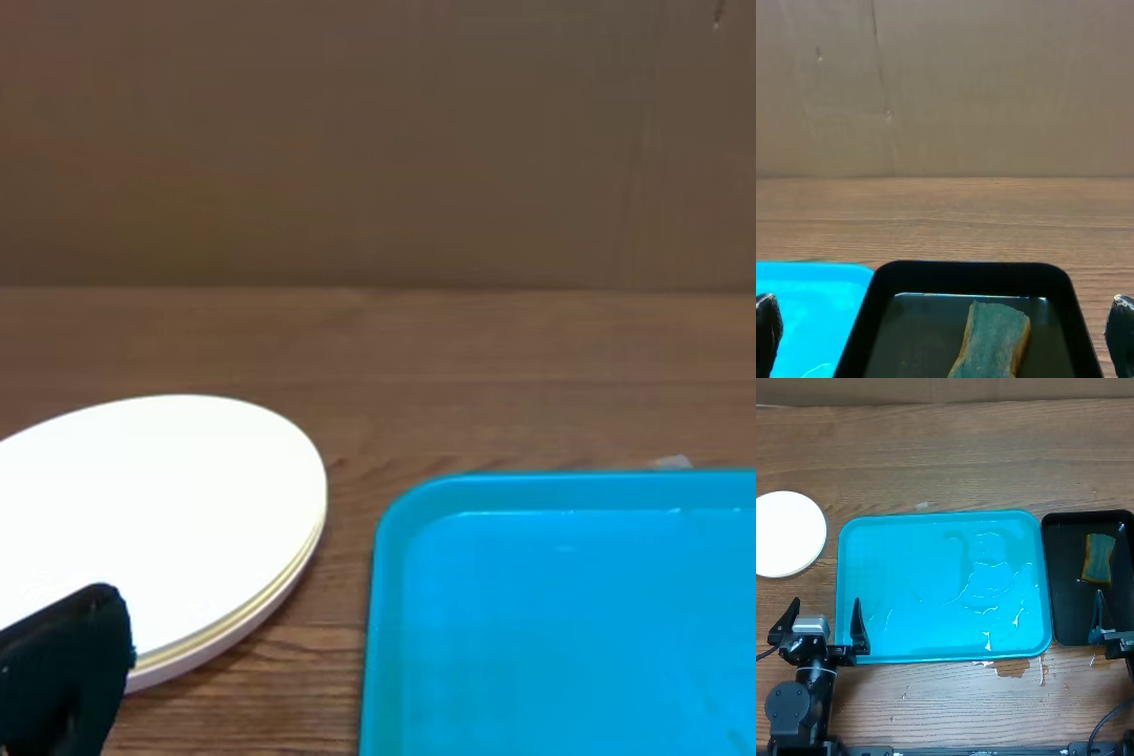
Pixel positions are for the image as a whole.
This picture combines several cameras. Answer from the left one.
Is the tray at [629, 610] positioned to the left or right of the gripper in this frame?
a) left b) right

b

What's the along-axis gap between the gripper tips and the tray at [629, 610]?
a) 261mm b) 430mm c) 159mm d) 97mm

c

